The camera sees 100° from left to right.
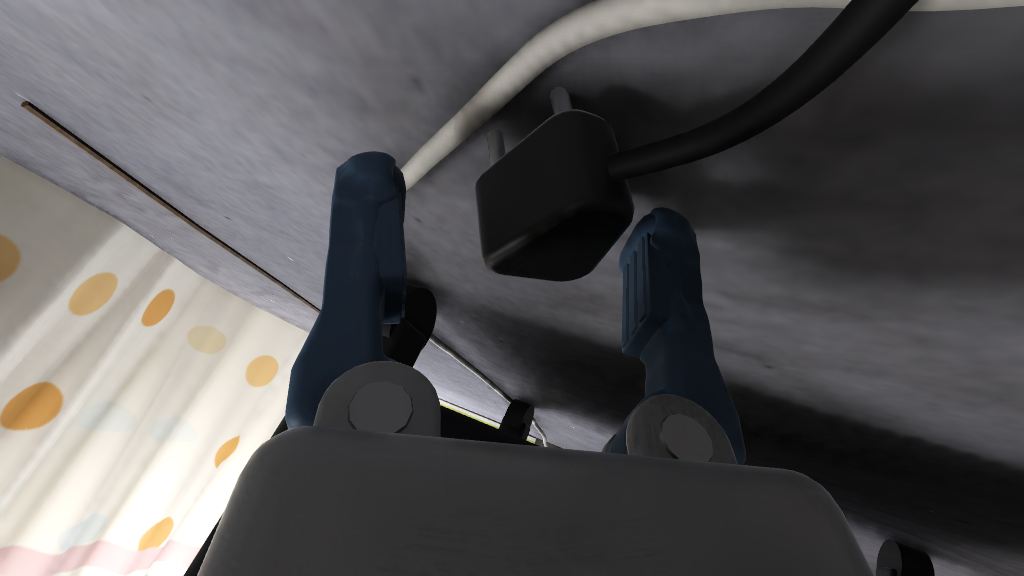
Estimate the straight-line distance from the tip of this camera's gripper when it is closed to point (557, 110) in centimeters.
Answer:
2.9

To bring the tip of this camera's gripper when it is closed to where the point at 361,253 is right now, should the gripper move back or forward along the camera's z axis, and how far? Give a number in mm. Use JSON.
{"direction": "back", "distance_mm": 35}

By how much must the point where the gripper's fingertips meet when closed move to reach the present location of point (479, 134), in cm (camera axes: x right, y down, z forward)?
(-1.3, -3.1, 2.2)

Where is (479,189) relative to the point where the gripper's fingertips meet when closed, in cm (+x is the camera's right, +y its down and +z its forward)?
(-1.1, -0.6, -0.6)

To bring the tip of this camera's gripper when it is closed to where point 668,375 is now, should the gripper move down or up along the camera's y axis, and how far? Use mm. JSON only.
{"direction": "down", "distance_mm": 38}

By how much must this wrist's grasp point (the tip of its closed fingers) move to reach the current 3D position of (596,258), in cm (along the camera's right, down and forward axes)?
(1.9, 1.3, -1.0)

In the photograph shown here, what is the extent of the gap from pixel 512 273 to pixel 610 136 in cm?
4.1

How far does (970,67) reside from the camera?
2.98 inches

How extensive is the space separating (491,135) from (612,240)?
0.160ft

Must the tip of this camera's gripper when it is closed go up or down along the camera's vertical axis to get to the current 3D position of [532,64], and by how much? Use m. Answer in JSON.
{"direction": "up", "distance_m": 0.031}

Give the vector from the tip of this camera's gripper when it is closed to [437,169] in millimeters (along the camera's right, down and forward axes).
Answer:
(-32, -27, 52)

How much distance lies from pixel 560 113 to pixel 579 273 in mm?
42

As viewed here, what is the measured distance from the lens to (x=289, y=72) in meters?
0.154

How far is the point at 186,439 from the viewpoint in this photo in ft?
2.894

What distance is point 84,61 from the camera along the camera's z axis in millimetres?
211

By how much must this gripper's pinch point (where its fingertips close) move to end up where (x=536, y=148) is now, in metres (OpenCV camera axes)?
(0.003, -0.012, -0.020)

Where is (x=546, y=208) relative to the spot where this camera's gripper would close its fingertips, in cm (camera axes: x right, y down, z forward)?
(0.5, 0.3, -2.6)

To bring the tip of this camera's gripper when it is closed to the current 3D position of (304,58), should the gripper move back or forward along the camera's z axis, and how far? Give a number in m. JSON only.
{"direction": "forward", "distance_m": 0.023}

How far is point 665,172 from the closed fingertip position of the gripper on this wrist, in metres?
0.045

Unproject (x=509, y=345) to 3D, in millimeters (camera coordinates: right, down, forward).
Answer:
(-2, 51, 386)
